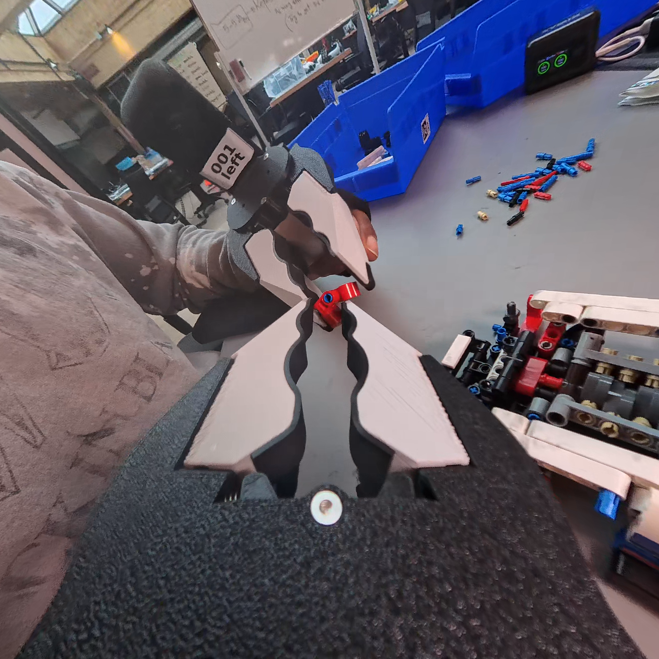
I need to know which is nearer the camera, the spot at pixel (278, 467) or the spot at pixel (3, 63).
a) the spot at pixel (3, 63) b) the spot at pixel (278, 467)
b)
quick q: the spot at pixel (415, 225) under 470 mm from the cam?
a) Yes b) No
a)
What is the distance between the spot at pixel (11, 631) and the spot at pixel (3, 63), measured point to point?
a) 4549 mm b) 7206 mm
b)
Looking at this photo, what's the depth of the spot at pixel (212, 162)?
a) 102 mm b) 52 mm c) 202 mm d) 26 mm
c)
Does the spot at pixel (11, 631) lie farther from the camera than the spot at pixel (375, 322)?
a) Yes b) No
a)
